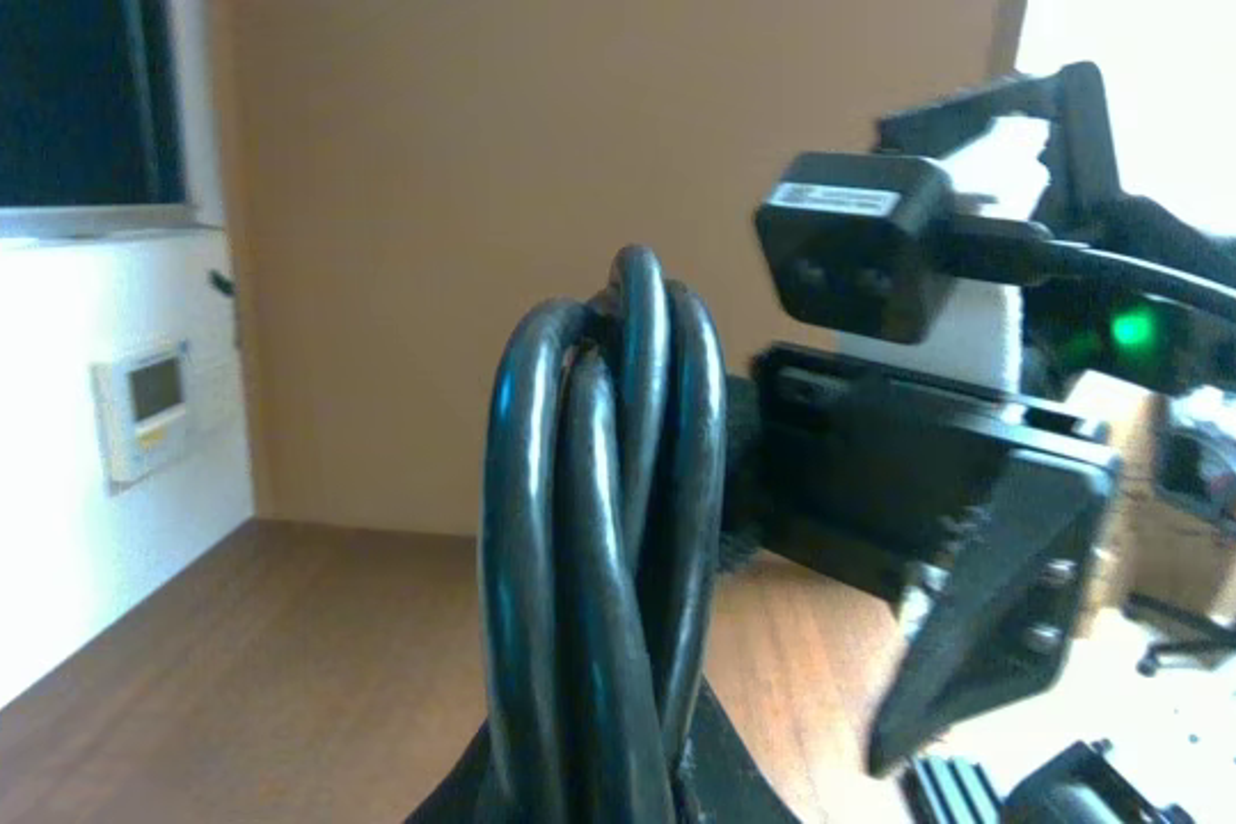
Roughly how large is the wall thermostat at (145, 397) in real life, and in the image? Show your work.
True span ≈ 12.0 cm
Endpoints: (139, 352), (156, 468)
Span in pixels = √((156 − 139)² + (468 − 352)²) = 117 px
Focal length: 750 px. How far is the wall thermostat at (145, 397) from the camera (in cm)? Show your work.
Distance = focal length × true span / span in pixels = 750 × 12.0 / 117 = 76.9 cm
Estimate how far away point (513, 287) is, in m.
0.878
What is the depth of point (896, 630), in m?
0.809
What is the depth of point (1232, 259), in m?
0.248
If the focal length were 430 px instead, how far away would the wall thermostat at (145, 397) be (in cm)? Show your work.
Distance = focal length × true span / span in pixels = 430 × 12.0 / 117 = 44.1 cm
